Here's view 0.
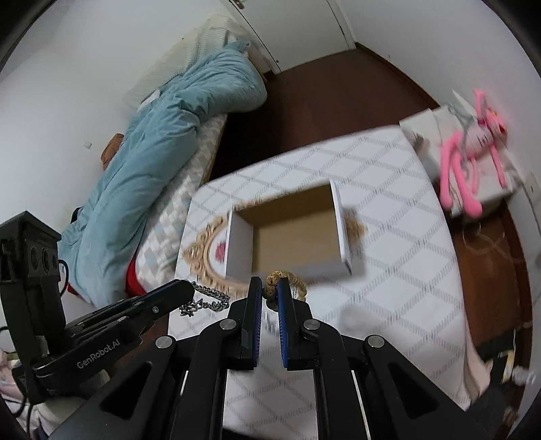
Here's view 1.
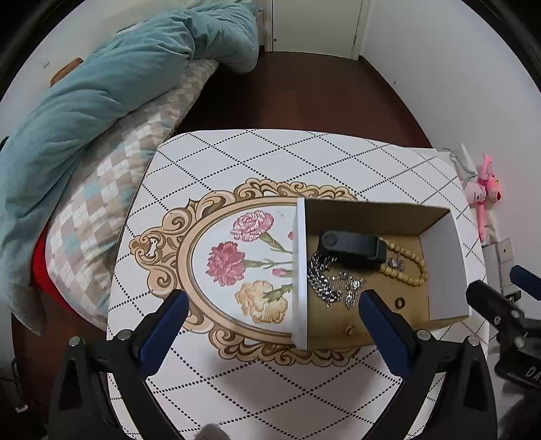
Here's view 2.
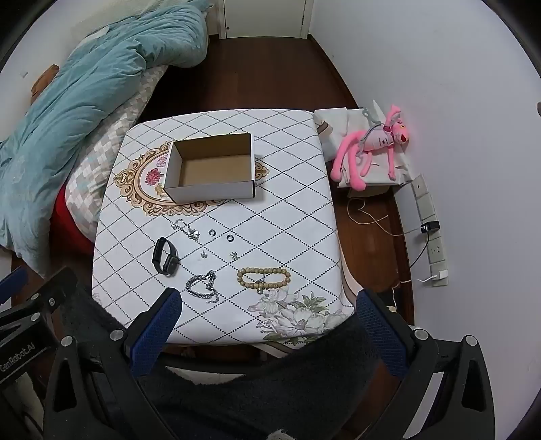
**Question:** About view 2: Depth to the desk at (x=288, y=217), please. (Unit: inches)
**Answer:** 16.8 inches

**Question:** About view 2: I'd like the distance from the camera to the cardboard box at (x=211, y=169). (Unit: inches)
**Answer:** 17.7 inches

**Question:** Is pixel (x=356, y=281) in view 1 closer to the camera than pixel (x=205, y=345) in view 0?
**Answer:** No

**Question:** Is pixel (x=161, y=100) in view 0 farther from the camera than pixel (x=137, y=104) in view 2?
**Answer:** Yes

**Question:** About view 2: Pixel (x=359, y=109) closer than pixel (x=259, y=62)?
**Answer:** Yes

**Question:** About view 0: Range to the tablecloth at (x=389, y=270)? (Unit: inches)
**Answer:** 10.2 inches

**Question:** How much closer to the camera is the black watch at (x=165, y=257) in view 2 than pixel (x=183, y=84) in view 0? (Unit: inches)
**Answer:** 24.3 inches

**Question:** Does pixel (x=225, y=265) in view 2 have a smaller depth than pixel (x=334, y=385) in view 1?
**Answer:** No

